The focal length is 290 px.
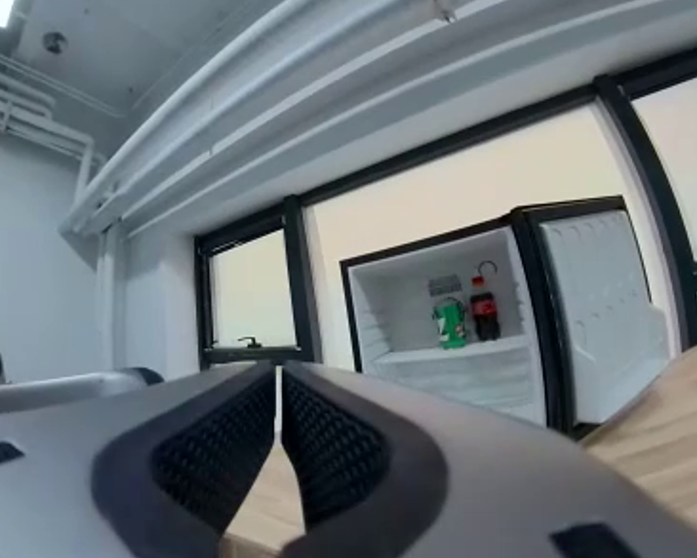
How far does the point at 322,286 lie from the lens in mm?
1543

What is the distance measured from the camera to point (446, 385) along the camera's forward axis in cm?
79.0

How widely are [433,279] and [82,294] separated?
2.587 m

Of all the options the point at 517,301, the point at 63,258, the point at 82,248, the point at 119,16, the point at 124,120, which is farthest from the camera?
the point at 124,120

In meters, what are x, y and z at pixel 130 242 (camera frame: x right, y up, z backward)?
(-1.838, 0.250, -1.989)

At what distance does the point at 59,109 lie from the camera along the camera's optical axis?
1.395m

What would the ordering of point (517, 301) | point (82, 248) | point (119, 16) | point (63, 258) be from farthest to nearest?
point (82, 248), point (63, 258), point (119, 16), point (517, 301)

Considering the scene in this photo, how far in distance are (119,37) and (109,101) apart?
2.583 feet

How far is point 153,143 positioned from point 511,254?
4.779 ft

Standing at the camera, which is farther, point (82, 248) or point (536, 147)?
point (82, 248)

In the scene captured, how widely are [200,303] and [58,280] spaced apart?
1.270 meters

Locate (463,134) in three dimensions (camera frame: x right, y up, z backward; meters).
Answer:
(0.550, 0.631, -1.202)

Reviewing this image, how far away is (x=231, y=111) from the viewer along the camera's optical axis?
102.0cm

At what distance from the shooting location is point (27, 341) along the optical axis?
51.81 inches

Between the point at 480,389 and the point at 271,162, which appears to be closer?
the point at 480,389

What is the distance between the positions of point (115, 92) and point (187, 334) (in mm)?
2324

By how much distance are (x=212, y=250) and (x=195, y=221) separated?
28.4 centimetres

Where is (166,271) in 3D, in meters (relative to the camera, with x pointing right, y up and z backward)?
(-1.208, 0.015, -1.689)

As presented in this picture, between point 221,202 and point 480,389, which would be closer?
point 480,389

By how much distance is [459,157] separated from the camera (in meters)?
1.263

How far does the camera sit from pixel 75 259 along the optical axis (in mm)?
1739

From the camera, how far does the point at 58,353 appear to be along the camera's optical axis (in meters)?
1.522

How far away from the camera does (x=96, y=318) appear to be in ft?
5.920
